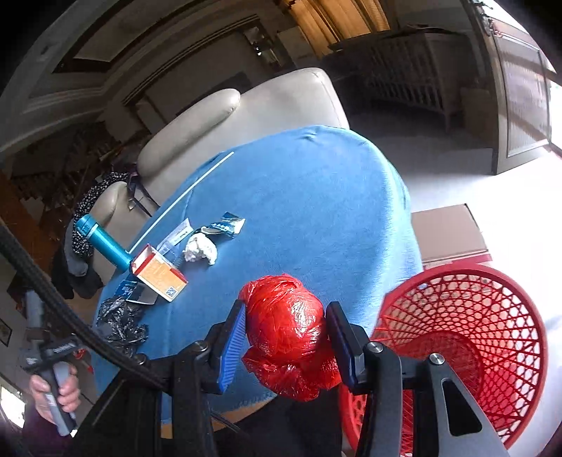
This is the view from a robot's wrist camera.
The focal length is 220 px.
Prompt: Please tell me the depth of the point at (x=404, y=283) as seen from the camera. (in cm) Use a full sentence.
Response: The camera is separated from the point at (x=404, y=283) by 20.7 centimetres.

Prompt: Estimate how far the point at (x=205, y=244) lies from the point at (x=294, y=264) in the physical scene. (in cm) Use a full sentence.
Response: The point at (x=294, y=264) and the point at (x=205, y=244) are 15.0 centimetres apart.

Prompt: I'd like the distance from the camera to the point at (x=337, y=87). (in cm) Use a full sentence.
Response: The distance between the camera and the point at (x=337, y=87) comes out to 188.4 centimetres.

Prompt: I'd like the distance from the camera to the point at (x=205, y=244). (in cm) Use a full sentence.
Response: The estimated depth of the point at (x=205, y=244) from the camera is 31.1 centimetres.

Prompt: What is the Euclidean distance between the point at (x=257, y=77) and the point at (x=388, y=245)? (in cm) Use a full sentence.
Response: The point at (x=257, y=77) and the point at (x=388, y=245) sit about 481.3 centimetres from each other.

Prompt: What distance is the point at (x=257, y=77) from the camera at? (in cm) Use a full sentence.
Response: The distance between the camera and the point at (x=257, y=77) comes out to 341.2 centimetres.

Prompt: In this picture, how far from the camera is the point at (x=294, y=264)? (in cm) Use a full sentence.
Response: Measured from the camera, the point at (x=294, y=264) is 24.2 centimetres away.

